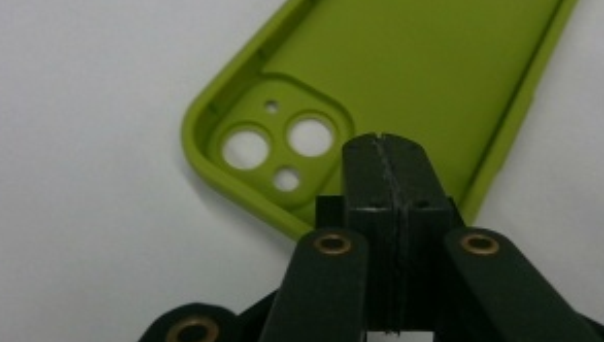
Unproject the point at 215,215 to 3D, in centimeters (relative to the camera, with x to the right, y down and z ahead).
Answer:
(-2.2, 1.1, 11.8)

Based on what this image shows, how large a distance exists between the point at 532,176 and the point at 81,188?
12.3 centimetres

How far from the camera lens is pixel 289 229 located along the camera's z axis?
0.113 metres

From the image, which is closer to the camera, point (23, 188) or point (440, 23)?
point (23, 188)

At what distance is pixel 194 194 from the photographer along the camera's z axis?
0.121 meters

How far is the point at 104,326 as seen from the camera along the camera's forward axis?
0.356 ft

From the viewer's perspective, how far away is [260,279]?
112mm

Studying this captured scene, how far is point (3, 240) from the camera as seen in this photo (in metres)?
0.116

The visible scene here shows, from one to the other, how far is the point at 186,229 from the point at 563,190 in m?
0.103

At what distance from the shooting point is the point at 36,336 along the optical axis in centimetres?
10.8

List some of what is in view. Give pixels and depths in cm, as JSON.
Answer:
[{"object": "case", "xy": [419, 52], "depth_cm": 13.7}]

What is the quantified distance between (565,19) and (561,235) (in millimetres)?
74

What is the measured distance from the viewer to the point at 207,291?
11.1 centimetres

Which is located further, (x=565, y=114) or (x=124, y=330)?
(x=565, y=114)

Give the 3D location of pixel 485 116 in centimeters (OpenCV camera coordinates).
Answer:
(5.5, -1.6, 12.9)

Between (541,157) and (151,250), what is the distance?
10.9cm

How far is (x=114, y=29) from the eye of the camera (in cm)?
14.1
